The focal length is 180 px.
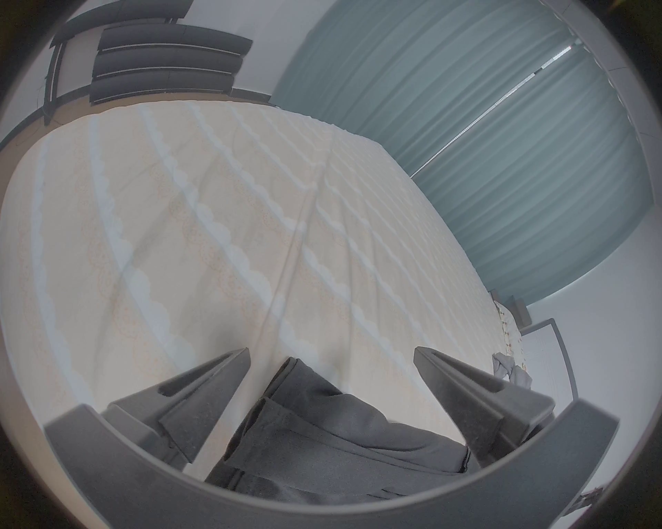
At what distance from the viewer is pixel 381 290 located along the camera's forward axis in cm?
24.0

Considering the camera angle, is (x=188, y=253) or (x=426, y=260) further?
(x=426, y=260)

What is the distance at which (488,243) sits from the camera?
118.3 centimetres

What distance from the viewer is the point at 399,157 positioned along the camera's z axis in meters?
1.223

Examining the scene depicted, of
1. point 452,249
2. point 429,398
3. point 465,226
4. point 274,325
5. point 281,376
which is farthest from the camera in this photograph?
point 465,226

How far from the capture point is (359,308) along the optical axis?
200 millimetres

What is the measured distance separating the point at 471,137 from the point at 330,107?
1.187m

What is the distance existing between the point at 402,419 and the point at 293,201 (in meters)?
0.297

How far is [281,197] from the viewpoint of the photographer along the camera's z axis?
21.4 centimetres

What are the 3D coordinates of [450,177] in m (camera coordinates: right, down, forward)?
(0.908, -0.660, 1.106)

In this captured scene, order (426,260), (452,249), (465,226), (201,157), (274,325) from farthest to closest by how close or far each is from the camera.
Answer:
(465,226) > (452,249) > (426,260) > (201,157) > (274,325)

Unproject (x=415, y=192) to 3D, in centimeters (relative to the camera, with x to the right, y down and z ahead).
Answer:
(43.4, -36.7, 81.6)

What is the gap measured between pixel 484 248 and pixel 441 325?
4.758ft

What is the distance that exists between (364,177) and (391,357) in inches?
16.54

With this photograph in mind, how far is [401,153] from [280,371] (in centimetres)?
155.8

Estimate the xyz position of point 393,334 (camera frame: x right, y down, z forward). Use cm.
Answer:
(8.2, 9.0, 21.4)

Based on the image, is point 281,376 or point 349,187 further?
point 349,187

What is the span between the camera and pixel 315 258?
0.647 ft

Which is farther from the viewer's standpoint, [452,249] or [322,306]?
[452,249]

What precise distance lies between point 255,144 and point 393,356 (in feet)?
1.185

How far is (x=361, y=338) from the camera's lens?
0.181 m

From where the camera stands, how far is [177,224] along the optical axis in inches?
4.74

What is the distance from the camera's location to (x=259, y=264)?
153mm
